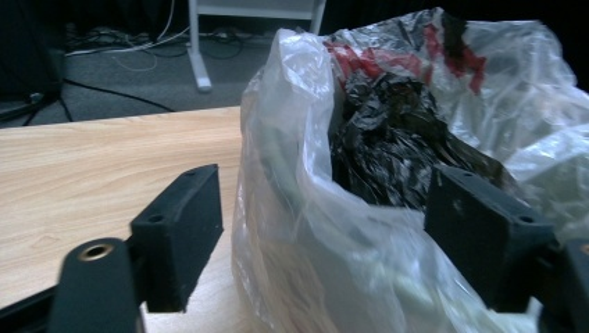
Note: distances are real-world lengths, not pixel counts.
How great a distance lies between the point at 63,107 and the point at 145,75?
40.5cm

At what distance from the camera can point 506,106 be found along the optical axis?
22.5 centimetres

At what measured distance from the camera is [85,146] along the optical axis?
1.210 feet

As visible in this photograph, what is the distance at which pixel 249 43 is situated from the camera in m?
1.981

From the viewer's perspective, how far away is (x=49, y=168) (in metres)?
0.338

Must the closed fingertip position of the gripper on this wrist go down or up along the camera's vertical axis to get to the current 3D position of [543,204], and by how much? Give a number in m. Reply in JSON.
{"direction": "down", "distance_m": 0.019}

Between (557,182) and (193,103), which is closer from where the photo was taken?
(557,182)

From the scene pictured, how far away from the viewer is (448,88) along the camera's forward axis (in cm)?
25.0

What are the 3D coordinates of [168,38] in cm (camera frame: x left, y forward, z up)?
(73.4, 176.1, 75.5)

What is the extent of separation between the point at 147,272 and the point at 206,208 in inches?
0.93

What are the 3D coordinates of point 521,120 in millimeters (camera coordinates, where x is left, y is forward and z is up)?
(-167, 218, 34)

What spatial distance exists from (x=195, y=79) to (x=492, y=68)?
1.566 meters

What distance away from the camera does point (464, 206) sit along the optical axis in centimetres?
7.9

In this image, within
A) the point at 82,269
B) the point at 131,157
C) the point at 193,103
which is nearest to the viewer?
the point at 82,269

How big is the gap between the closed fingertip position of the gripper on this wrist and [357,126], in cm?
12.9

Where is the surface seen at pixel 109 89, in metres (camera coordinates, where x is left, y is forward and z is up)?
(0.871, 1.411, 0.363)

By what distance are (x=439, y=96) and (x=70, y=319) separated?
272 millimetres

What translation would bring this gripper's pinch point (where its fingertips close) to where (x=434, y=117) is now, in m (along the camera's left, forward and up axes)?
(-0.102, 0.129, 0.046)

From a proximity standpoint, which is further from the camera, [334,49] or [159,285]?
[334,49]

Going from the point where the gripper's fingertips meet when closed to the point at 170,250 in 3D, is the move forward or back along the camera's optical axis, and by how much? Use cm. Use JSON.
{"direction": "back", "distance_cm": 4.6}

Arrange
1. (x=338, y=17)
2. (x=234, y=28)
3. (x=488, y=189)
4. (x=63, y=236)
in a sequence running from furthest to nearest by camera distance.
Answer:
(x=338, y=17) → (x=234, y=28) → (x=63, y=236) → (x=488, y=189)

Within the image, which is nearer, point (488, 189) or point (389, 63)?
point (488, 189)

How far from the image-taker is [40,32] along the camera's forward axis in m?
1.133

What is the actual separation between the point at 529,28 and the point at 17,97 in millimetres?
1611

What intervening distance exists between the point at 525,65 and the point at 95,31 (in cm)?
212.9

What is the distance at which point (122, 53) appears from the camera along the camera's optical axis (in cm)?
164.0

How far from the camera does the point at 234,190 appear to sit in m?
0.366
